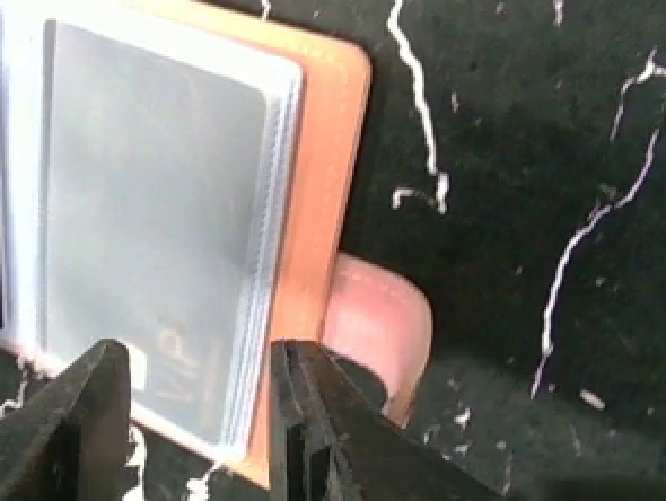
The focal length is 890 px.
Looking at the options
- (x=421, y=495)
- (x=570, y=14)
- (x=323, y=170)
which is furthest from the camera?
(x=323, y=170)

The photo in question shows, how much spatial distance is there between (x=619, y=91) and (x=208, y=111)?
7.0 cm

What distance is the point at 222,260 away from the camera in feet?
0.576

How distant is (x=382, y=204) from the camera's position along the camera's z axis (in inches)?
6.50

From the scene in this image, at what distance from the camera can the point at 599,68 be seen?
139mm

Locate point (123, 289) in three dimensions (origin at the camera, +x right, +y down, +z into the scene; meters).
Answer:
(-0.046, 0.009, 0.191)

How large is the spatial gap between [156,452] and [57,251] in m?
0.061

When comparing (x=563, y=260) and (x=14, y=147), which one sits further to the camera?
(x=14, y=147)

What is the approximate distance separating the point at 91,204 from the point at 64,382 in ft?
0.254

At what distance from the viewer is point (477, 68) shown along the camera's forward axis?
147 mm

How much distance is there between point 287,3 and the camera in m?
0.157

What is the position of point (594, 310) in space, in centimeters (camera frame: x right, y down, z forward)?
(4.4, 1.0, 15.5)

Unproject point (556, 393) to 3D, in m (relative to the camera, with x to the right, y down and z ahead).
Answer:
(0.040, 0.026, 0.165)

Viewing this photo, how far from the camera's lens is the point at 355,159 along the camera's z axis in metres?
0.164

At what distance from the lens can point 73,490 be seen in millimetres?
93

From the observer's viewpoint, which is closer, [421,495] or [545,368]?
[421,495]

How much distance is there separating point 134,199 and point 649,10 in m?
0.101

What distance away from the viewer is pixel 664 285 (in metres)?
0.148

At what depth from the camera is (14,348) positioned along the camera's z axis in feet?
0.722

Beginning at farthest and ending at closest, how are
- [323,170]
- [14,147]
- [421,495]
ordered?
[14,147], [323,170], [421,495]

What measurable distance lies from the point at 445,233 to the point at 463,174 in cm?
1.2

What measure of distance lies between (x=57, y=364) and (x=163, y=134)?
7.4cm
